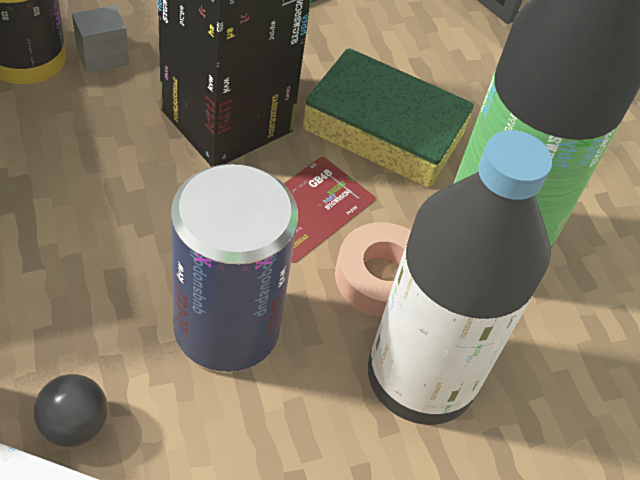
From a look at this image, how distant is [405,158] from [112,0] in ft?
0.937

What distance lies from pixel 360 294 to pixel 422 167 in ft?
0.396

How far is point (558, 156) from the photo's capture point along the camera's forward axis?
49.3 cm

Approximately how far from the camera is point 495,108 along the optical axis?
1.646ft

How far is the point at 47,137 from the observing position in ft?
2.086

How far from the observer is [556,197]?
1.717ft

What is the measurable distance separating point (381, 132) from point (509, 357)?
7.15 inches

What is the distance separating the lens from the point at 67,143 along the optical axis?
63.5cm

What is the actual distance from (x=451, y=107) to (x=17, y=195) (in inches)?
12.35

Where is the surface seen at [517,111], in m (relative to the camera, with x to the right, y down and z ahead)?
(0.107, -0.070, 0.485)

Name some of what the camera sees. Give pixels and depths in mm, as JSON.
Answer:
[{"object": "block", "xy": [100, 39], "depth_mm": 659}, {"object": "bottle", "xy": [463, 283], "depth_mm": 424}]

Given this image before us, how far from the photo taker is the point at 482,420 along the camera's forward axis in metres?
0.543

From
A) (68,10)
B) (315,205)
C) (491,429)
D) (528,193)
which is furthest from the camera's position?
(68,10)

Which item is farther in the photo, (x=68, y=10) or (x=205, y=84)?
(x=68, y=10)

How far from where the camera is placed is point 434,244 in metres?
0.428

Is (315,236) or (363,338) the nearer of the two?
(363,338)

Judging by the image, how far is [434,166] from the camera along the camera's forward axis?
0.631 m

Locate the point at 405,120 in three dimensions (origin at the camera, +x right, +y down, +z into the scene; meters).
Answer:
(0.062, -0.086, 0.645)
